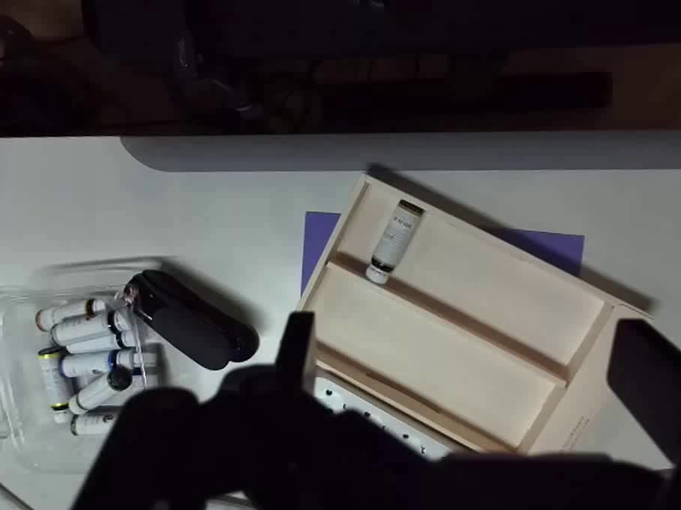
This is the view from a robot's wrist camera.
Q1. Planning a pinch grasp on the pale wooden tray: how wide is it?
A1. 18.3 cm.

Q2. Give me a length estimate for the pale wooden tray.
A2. 28.5 cm.

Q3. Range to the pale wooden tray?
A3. 51.5 cm.

